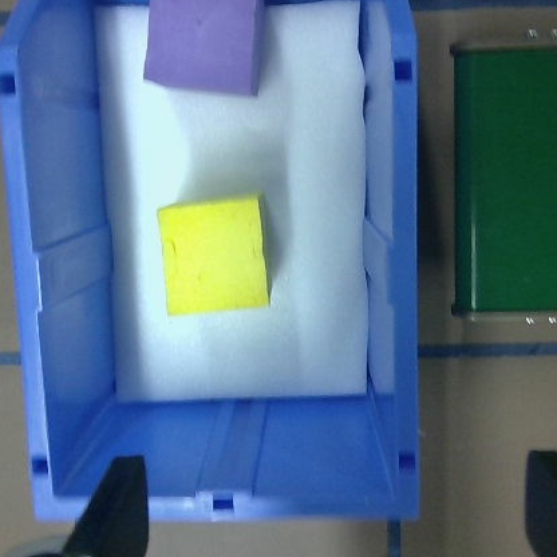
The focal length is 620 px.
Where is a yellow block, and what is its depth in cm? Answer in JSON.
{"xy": [214, 256], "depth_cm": 35.3}
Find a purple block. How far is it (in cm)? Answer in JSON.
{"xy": [202, 30], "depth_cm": 35.8}
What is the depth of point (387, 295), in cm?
31.7
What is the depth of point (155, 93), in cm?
40.3
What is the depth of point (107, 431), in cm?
39.5
